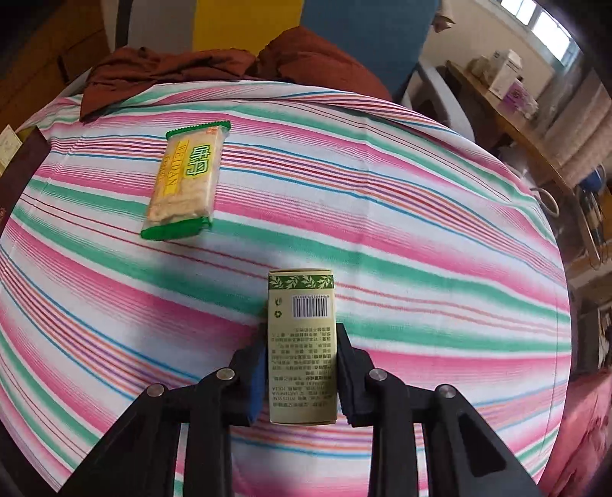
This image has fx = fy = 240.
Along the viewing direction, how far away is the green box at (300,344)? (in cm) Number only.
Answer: 10.0
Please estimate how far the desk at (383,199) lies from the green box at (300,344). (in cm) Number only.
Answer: 12.7
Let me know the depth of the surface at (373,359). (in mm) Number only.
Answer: 124
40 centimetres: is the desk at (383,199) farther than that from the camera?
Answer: no
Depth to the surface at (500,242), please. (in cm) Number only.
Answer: 17.6
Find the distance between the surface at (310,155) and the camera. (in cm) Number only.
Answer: 17.6
